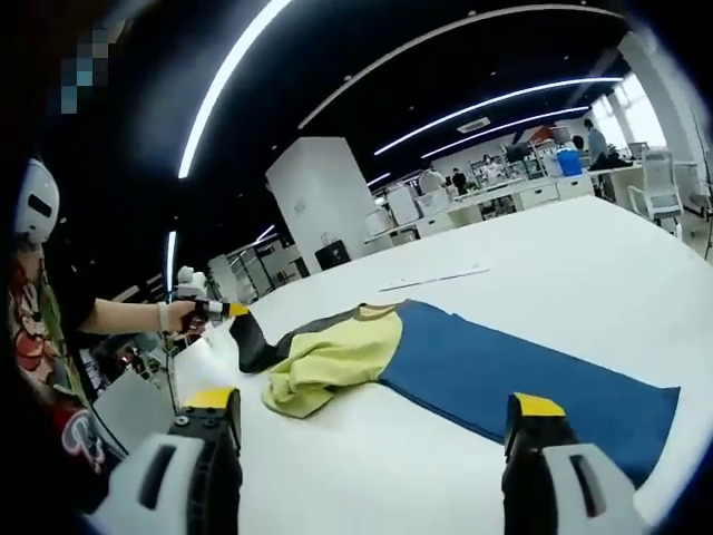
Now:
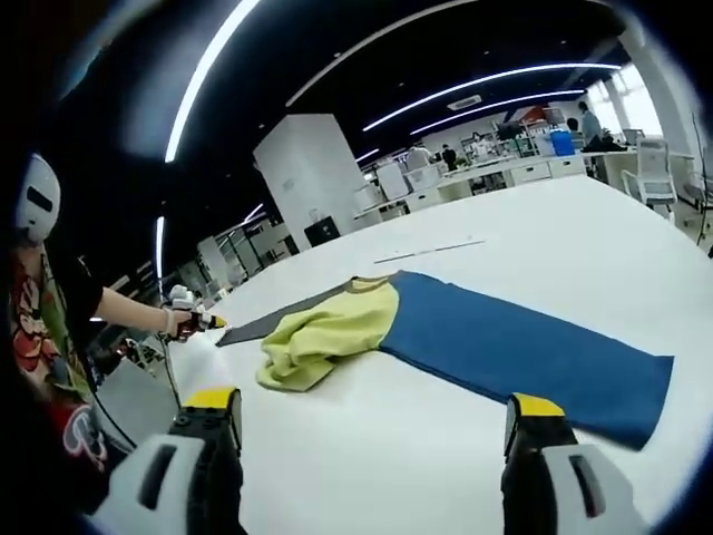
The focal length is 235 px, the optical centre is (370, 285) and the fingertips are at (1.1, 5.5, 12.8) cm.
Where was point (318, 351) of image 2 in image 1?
[317, 381]
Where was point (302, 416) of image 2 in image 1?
[300, 442]
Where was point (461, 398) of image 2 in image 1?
[459, 436]
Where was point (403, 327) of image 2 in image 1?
[404, 359]
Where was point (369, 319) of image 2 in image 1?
[370, 350]
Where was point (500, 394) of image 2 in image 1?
[496, 433]
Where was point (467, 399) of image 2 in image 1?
[464, 437]
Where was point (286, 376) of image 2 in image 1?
[285, 401]
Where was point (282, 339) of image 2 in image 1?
[282, 368]
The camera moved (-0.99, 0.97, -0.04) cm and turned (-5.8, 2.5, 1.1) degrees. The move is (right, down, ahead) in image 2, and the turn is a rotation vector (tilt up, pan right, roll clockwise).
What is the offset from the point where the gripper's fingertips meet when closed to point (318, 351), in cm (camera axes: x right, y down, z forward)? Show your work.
Match in image 1: (317, 381)
Lens distortion: small
With the camera's turn undone = (317, 381) rotated by (5.8, -2.5, -1.1) degrees = (310, 356)
Parallax in x = 310 - 318 = -8 px, too small to triangulate
Estimated depth ~ 26.2 cm
Right of the camera ~ -6.0 cm
Down from the camera ~ 7.7 cm
From the fingertips = (right, down, depth) - fingertips = (-6.0, 7.7, 26.2) - (1.1, 5.5, 12.8) = (-7.1, 2.2, 13.4) cm
If I closed now, would that point be between the fingertips? no
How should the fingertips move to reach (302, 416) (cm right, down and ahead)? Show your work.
Match in image 1: (300, 442)
Lens distortion: too large to triangulate
Estimated depth ~ 21.8 cm
Right of the camera ~ -7.3 cm
Down from the camera ~ 14.1 cm
From the fingertips = (right, down, depth) - fingertips = (-7.3, 14.1, 21.8) - (1.1, 5.5, 12.8) = (-8.4, 8.6, 9.0) cm
If I closed now, would that point be between the fingertips? no
